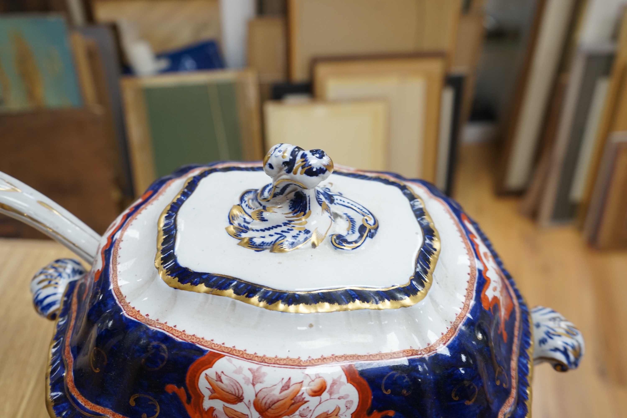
With the gripper opened to 5 centimetres, will the tureen handle at [556, 339] fit between the fingers?
A) No
B) Yes
=> B
Along its longest axis, how long is the scrolled finial at [298, 206]?
A) 14.7 centimetres
B) 4.8 centimetres
C) 8.4 centimetres
D) 25.7 centimetres
=> C
What is the depth value of the scrolled finial at [298, 206]?
A) 40.9 centimetres
B) 68.5 centimetres
C) 114.7 centimetres
=> A
